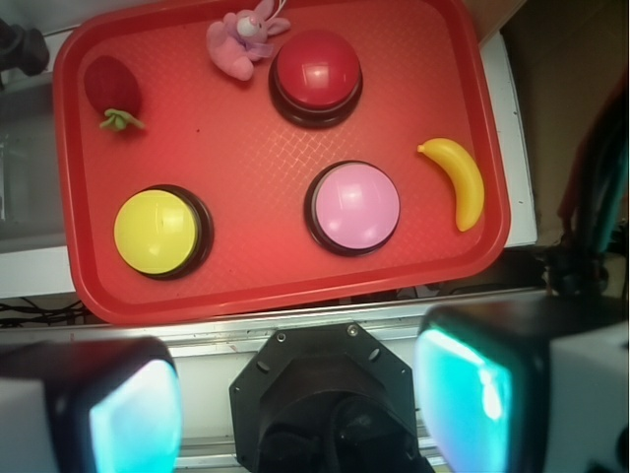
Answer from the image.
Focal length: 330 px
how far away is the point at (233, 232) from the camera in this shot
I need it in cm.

29.5 cm

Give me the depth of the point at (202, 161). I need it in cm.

29.7 cm

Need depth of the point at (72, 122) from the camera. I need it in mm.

292 mm

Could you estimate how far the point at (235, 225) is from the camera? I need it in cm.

29.5 cm

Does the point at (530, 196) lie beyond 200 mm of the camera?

Yes

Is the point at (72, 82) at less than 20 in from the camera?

Yes

